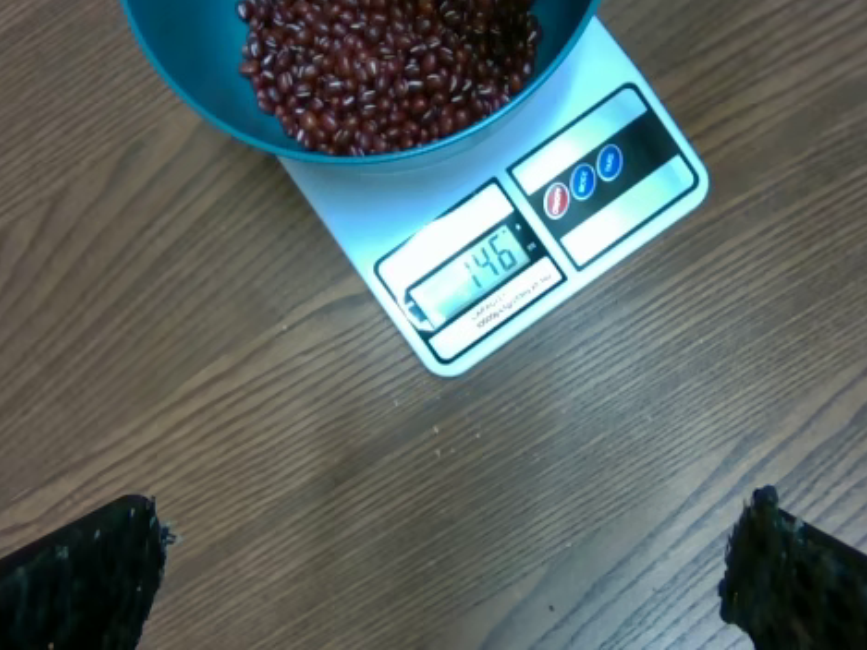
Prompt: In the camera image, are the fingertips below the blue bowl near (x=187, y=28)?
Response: yes

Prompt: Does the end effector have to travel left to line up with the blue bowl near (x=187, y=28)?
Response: yes

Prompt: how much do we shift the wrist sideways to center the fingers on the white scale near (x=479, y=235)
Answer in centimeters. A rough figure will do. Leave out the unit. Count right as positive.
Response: 1

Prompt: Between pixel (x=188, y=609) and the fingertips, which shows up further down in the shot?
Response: pixel (x=188, y=609)

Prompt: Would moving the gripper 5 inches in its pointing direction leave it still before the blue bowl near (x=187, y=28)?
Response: yes

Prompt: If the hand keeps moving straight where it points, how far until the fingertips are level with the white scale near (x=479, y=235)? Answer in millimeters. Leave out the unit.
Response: 185

